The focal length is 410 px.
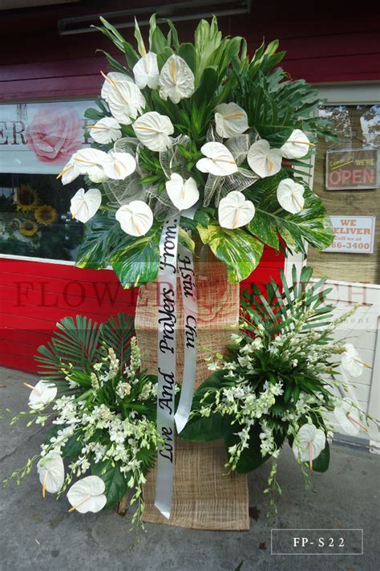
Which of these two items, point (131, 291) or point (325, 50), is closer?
point (325, 50)

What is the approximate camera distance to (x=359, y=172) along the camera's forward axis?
105 inches

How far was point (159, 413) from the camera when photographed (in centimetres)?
181

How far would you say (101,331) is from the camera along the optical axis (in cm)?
225

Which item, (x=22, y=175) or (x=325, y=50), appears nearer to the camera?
(x=325, y=50)

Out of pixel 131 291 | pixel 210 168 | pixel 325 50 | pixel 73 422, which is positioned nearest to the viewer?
pixel 210 168

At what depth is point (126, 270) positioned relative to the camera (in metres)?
1.49

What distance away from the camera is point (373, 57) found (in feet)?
7.91

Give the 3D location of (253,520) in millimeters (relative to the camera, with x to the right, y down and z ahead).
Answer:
(338, 1240, 2172)

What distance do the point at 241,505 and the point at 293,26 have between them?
2.76 meters

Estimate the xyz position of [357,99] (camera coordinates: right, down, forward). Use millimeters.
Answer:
(1035, -1151, 2539)

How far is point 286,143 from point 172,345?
0.92 m

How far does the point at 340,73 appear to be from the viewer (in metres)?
2.47

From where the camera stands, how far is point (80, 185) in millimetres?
3291

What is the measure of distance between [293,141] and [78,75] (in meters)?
2.21

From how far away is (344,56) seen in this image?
8.05 feet

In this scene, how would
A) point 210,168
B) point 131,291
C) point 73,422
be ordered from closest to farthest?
point 210,168 → point 73,422 → point 131,291

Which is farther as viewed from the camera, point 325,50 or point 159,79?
point 325,50

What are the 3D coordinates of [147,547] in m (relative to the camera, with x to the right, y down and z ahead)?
(-0.21, 1.27, 2.00)

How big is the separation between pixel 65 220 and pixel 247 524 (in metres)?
2.57

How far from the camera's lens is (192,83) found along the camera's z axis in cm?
146

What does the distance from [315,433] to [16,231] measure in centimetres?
305

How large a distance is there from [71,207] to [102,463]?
3.58 ft
